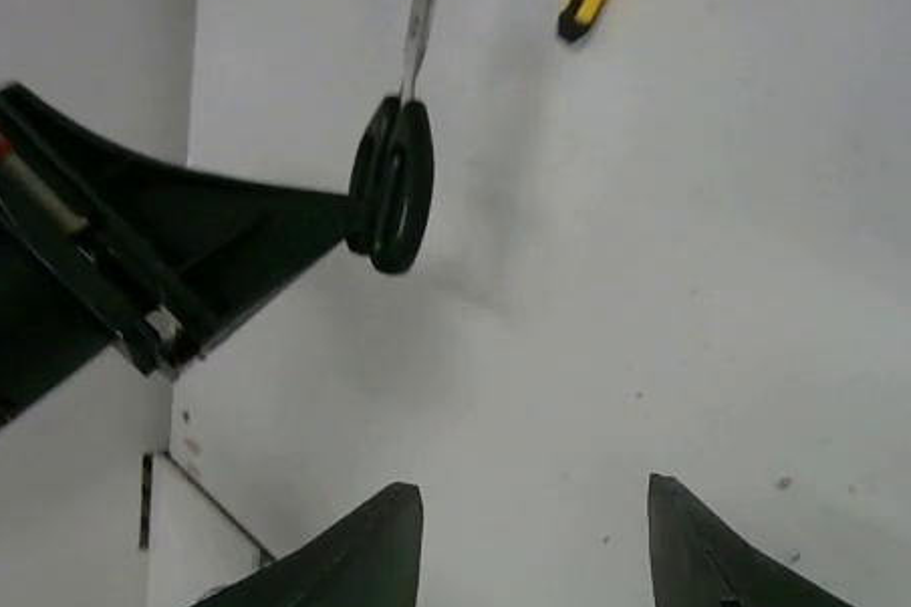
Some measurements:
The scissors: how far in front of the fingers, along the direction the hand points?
Roughly 17.1 centimeters.
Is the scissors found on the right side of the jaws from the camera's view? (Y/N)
N.
